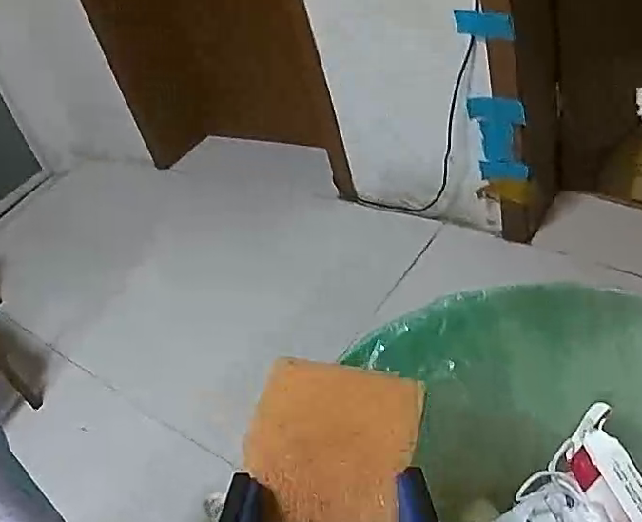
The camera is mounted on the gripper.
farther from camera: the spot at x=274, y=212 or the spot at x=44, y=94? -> the spot at x=44, y=94
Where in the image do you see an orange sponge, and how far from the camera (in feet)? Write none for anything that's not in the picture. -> x=335, y=456, 0.4 ft
